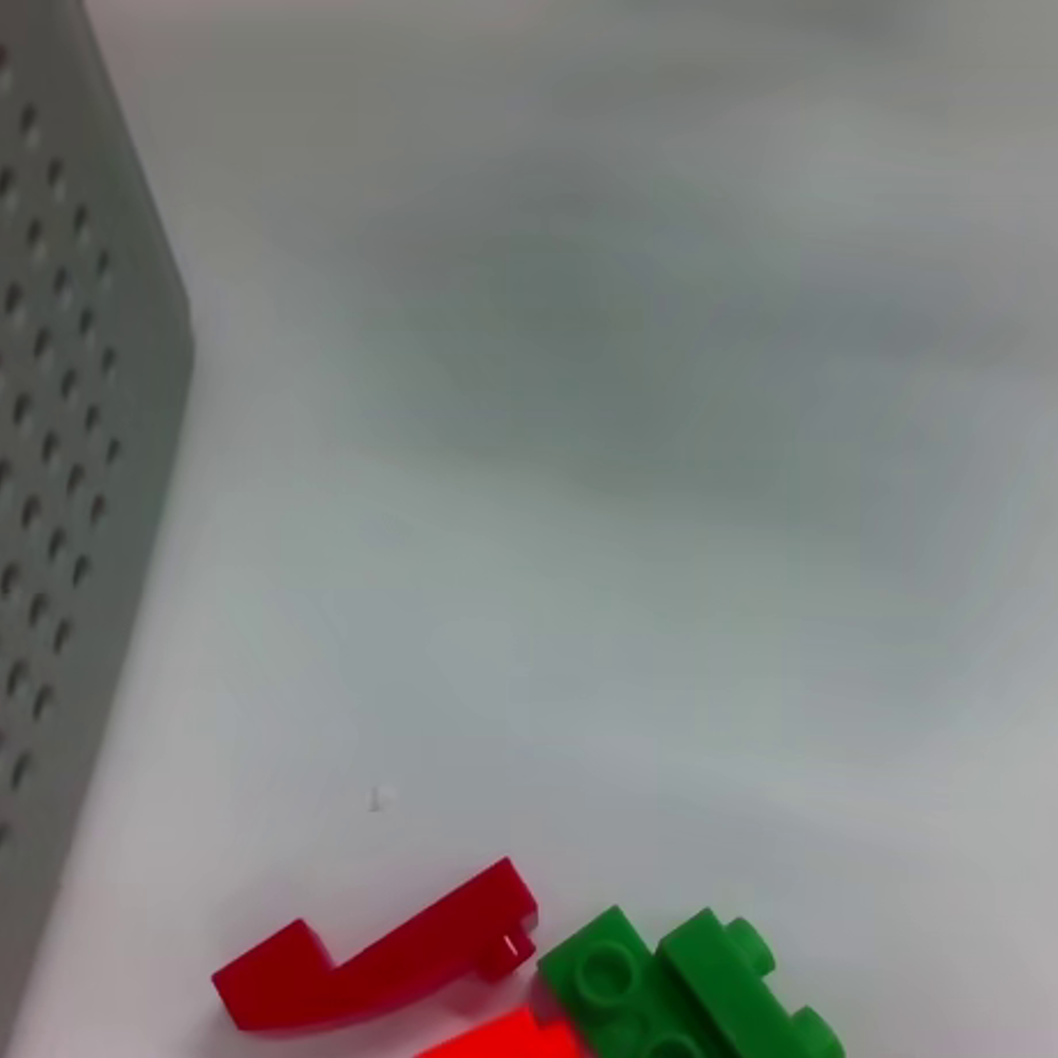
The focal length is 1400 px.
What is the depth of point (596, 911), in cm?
22.4
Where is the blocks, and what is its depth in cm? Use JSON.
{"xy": [378, 953], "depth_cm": 21.0}
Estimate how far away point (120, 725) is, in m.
0.240
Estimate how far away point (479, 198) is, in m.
0.281
